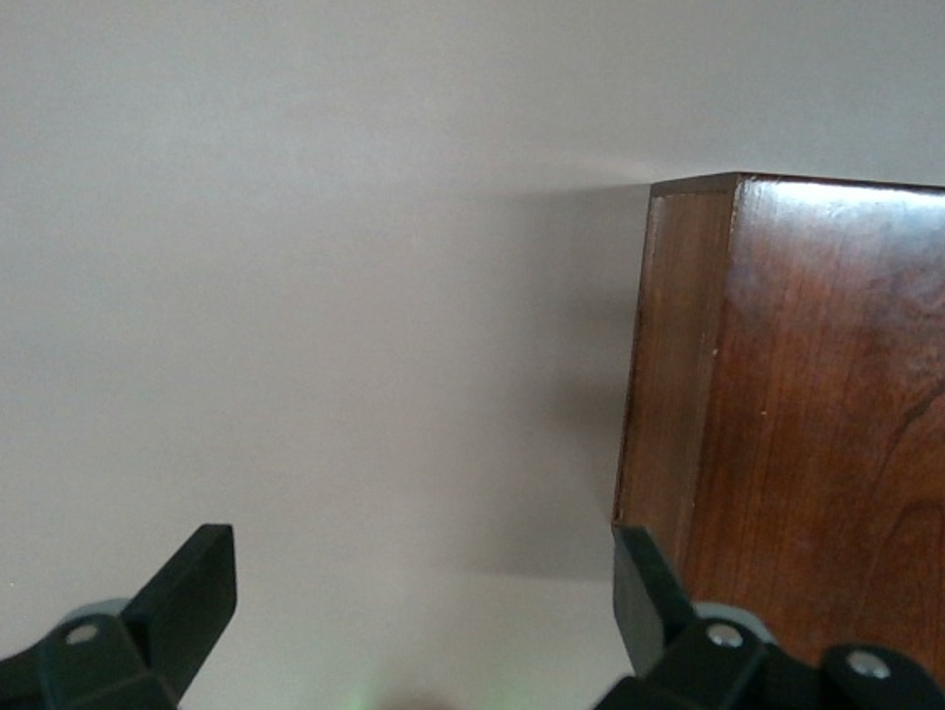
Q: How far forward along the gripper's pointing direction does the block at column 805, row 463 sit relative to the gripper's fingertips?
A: About 25.6 cm.
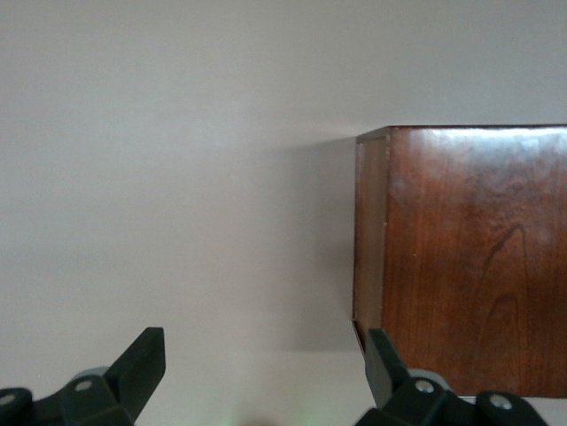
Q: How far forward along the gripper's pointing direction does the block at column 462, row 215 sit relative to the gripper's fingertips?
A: About 24.4 cm.
